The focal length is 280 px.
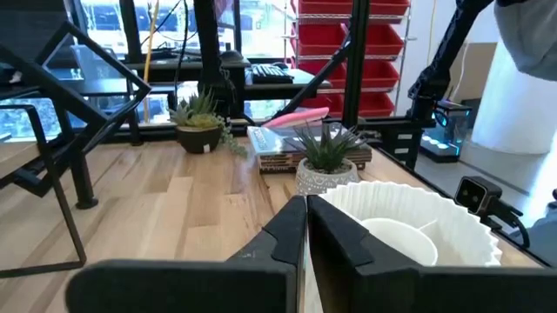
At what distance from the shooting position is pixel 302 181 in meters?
0.45

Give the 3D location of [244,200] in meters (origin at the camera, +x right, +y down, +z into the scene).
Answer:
(-0.067, 0.074, 0.510)

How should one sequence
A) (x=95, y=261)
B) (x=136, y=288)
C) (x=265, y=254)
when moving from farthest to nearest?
1. (x=95, y=261)
2. (x=265, y=254)
3. (x=136, y=288)

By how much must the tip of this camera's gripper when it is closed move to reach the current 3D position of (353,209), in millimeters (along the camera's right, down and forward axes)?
(57, 27, 152)

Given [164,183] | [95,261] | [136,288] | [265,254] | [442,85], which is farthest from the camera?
[442,85]

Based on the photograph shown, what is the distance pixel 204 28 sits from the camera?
1.971ft

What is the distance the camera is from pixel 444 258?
0.23 metres

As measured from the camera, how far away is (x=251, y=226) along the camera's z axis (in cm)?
43.8

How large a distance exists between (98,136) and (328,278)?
1.594ft

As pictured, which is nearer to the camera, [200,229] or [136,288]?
[136,288]

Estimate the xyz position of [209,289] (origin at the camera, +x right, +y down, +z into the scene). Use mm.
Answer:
(-9, 16, 35)

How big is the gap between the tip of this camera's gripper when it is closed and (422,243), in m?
0.17

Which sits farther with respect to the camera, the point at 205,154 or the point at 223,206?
the point at 205,154

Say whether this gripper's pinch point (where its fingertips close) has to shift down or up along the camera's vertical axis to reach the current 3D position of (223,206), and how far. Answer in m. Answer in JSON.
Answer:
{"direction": "down", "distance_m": 0.063}

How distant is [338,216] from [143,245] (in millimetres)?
395

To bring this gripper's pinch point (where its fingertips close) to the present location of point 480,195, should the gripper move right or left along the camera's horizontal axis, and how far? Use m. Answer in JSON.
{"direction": "right", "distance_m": 0.296}

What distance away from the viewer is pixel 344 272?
0.205 ft

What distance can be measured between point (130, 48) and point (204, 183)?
888mm

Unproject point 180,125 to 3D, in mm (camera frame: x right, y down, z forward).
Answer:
(-251, -85, 704)

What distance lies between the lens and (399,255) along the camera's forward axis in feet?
0.20

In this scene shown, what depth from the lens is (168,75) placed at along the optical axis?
1.20 m

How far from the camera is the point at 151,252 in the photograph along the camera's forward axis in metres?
0.39

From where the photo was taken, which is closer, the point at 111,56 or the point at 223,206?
the point at 223,206

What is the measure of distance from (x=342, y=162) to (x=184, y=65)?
999 mm

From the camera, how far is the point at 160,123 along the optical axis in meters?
0.80

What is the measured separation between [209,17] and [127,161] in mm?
386

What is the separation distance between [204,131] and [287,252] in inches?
25.83
